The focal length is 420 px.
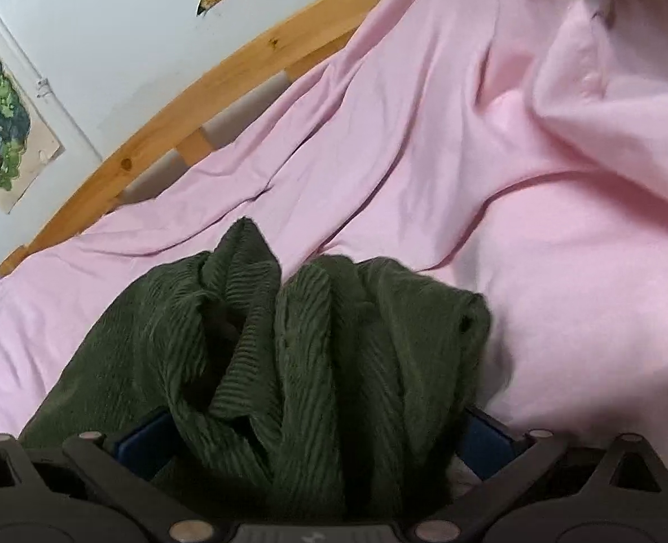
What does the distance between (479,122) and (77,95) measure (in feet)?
2.254

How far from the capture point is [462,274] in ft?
0.614

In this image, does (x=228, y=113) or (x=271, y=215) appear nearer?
(x=271, y=215)

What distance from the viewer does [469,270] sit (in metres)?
0.182

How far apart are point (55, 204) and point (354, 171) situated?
0.701 m

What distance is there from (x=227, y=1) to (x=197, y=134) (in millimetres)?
204

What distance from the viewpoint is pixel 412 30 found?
313 millimetres

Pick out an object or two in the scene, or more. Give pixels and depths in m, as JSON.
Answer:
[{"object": "pink sheet", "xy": [593, 255], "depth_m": 0.140}]

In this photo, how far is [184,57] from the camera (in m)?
0.547

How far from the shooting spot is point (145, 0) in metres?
0.493

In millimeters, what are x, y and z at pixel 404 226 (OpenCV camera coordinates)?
(41, -27, 243)

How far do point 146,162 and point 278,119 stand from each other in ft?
0.740

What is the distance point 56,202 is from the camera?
0.704 m

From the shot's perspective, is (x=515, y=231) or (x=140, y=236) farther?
(x=140, y=236)

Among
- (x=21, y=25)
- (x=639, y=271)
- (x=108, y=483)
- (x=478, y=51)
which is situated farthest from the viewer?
(x=21, y=25)

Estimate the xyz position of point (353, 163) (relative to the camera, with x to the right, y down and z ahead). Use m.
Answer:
(0.015, -0.083, 0.316)

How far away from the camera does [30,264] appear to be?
594mm

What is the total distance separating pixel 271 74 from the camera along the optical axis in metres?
0.489
